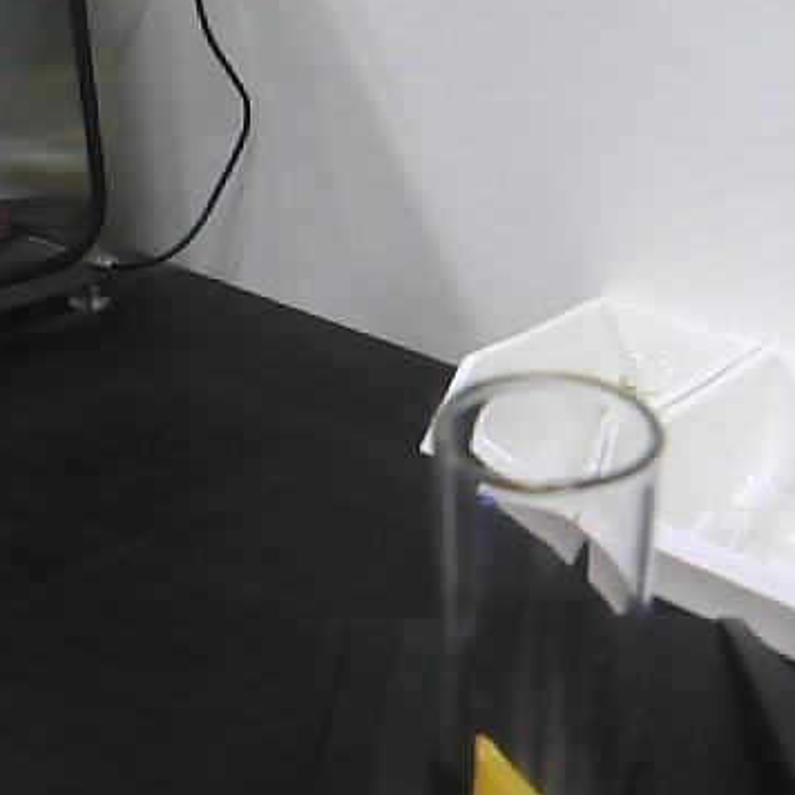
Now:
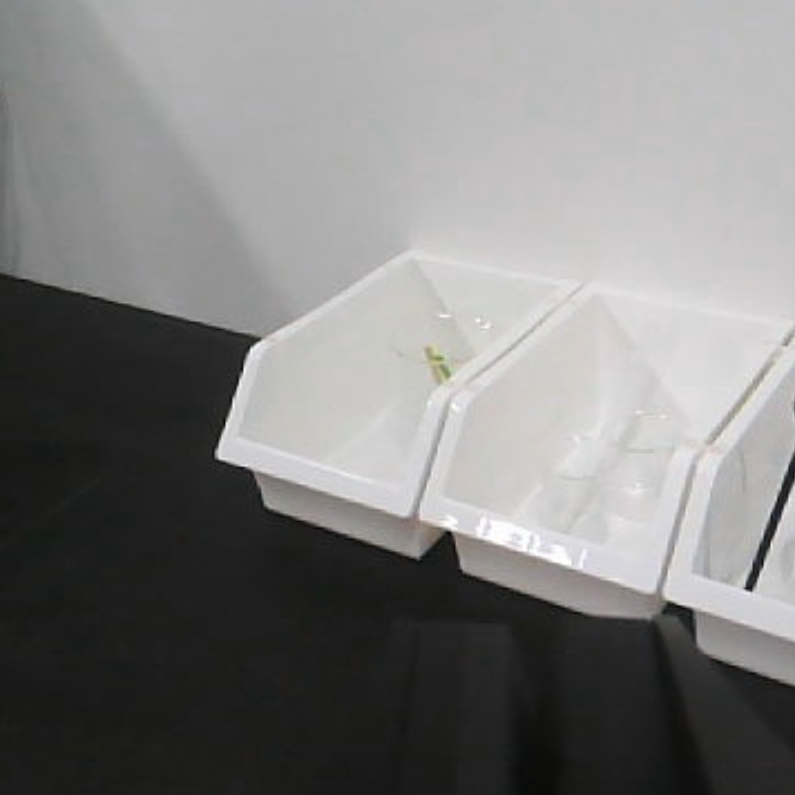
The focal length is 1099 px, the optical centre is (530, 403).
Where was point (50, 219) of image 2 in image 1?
[275, 235]
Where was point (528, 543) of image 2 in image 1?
[702, 558]
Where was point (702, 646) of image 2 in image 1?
out of view
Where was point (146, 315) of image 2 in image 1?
[346, 330]
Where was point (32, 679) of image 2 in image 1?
[249, 613]
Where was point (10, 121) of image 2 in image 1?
[256, 145]
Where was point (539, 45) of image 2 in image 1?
[759, 124]
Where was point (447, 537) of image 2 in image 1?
hidden
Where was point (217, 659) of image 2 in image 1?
[409, 622]
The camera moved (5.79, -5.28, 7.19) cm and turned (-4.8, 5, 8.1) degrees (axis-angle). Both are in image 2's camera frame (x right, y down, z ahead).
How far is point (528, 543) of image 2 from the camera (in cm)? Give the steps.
In image 1: (702, 558)
Lens distortion: small
Without the rotation = (702, 558) rotated by (4.8, -5, -8.1) degrees = (617, 446)
Parallax in y = 446 − 543 = -97 px
Pixels from centre = 446 − 403 = 43 px
Depth = (focal length × move down − pixels from centre × move ahead) / parallax = (1099 × (-5.28) − 43 × 7.19) / (-97) = (-5802.72 − 309.17) / (-97) = -6111.89 / (-97) = 63.0 cm
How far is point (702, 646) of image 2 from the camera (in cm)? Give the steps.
In image 1: out of view, so can't triangulate
Estimated depth ≈ 62.2 cm
